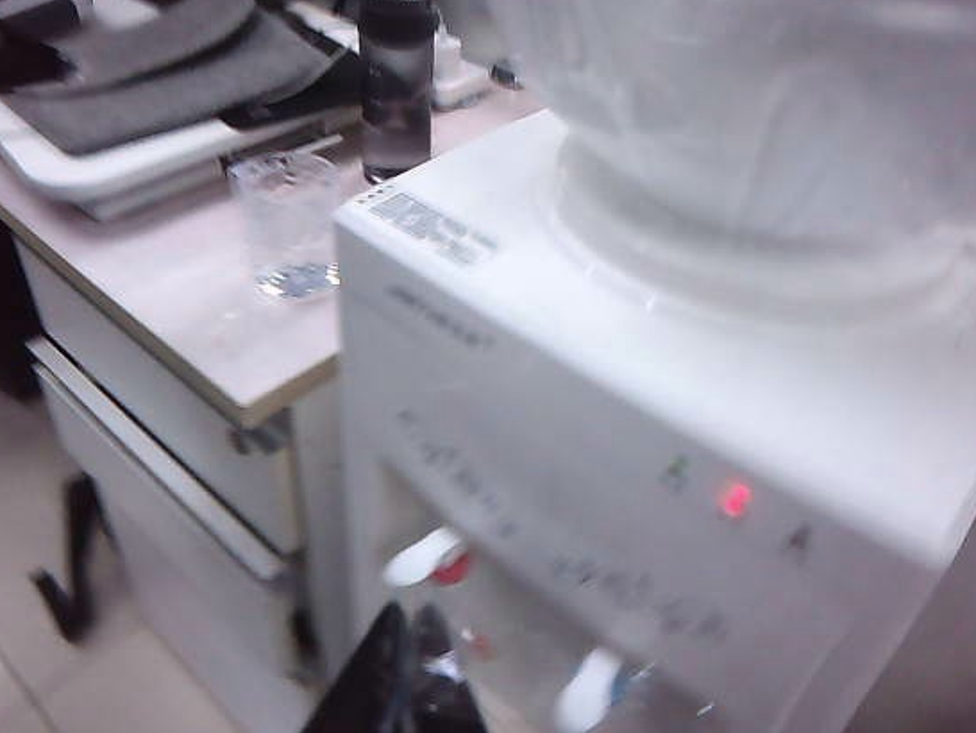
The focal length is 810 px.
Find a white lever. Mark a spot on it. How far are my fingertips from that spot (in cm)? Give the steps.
Where the fingertips would meet: at (402, 619), depth ≈ 9.6 cm
White lever: at (419, 560), depth ≈ 43.3 cm
Forward = object depth - fingertip depth = 43.3 - 9.6 = 33.7 cm
Right of the fingertips ≈ -2.3 cm
Down from the fingertips ≈ 10.0 cm
Straight-line distance = sqrt(forward^2 + right^2 + down^2) = sqrt(33.7^2 + (-2.3)^2 + 10.0^2) = 35.2 cm
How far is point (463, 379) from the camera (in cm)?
37.9
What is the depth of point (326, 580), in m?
0.744
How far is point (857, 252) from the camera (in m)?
0.343
